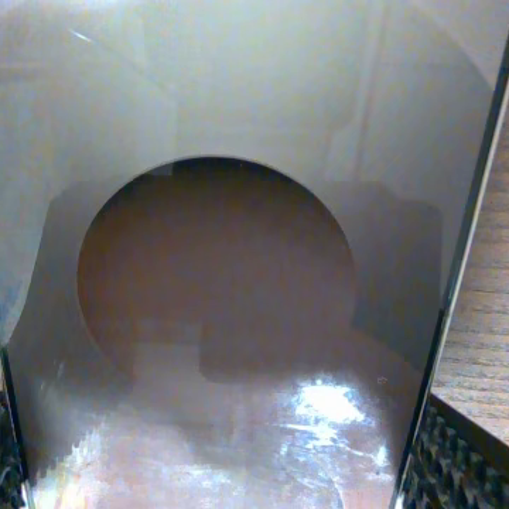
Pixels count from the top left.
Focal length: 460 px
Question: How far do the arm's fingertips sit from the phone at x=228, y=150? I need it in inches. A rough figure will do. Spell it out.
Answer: two inches

